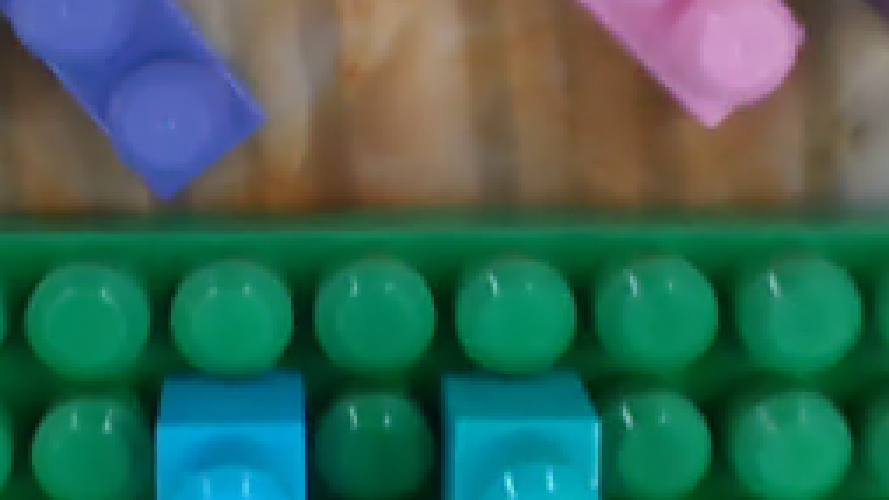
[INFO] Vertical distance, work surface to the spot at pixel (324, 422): 3.7 cm
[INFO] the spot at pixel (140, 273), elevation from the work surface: 2.7 cm
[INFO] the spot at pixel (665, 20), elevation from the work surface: 2.5 cm
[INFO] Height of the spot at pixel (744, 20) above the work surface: 4.0 cm
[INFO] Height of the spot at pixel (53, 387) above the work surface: 2.7 cm
